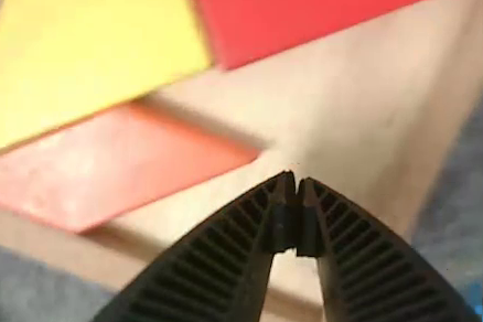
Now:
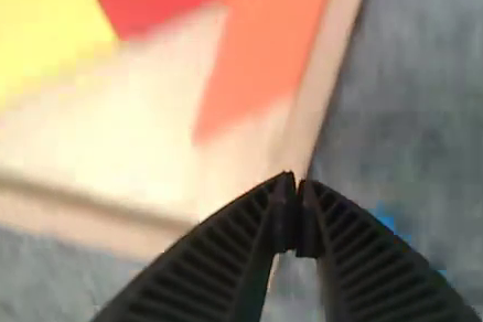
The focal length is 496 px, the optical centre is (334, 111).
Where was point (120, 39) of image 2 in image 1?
[224, 60]
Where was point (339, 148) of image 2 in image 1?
[445, 207]
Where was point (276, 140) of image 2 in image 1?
[379, 192]
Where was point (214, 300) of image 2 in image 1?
on the gripper
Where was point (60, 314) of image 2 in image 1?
out of view
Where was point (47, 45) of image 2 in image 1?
[136, 57]
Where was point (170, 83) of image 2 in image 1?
[269, 113]
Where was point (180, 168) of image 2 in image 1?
hidden
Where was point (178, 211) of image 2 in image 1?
hidden
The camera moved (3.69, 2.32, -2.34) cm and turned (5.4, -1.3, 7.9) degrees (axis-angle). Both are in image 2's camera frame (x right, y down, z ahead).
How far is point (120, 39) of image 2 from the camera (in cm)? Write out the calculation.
Same point in image 1: (224, 60)
Lens distortion: small
Corrected for the turn = (224, 60) rotated by (-5.4, 1.3, -7.9) degrees = (233, 122)
Parallax in x = 233 - 120 = 113 px
Pixels from centre = 233 - 334 = -101 px
Depth = (focal length * move right - pixels from centre * move ahead) / parallax = (496 * 3.69 - (-101) * (-2.34)) / 113 = (1830.24 - 236.34) / 113 = 1593.9 / 113 = 14.1 cm
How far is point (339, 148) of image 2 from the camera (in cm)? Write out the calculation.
Same point in image 1: (445, 207)
Lens distortion: small
Corrected for the turn = (445, 207) rotated by (-5.4, 1.3, -7.9) degrees = (475, 240)
Parallax in x = 475 - 339 = 136 px
Pixels from centre = 475 - 334 = 141 px
Depth = (focal length * move right - pixels from centre * move ahead) / parallax = (496 * 3.69 - 141 * (-2.34)) / 136 = (1830.24 - (-329.94)) / 136 = 2160.18 / 136 = 15.9 cm
